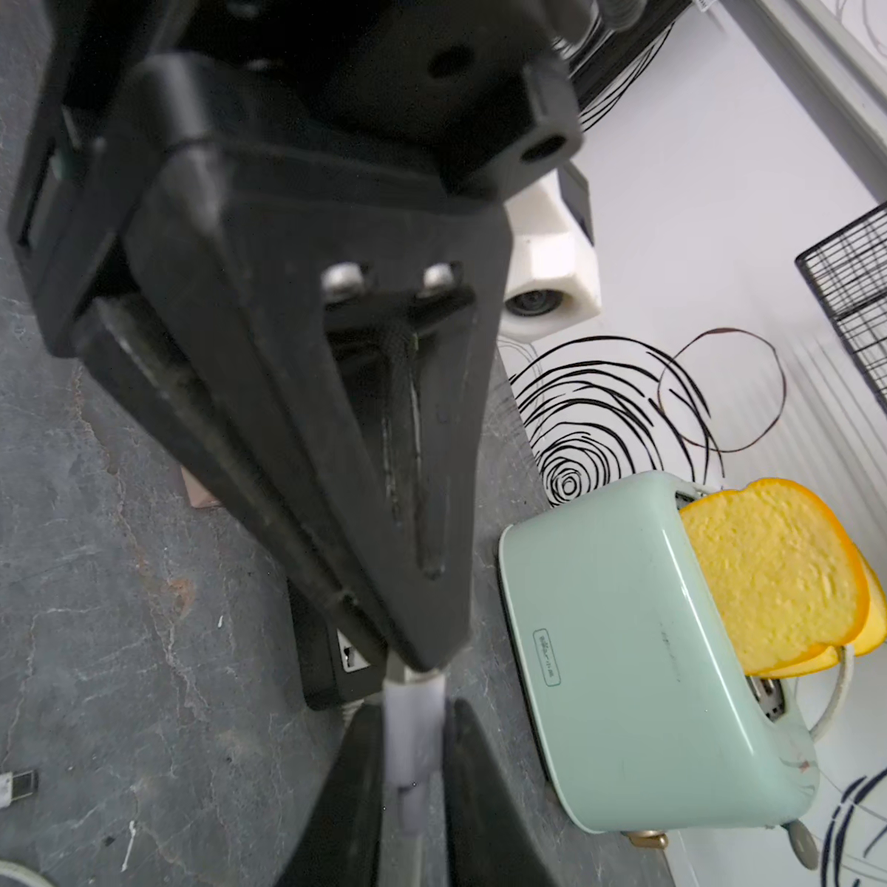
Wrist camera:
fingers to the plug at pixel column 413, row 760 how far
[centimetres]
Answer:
0.9
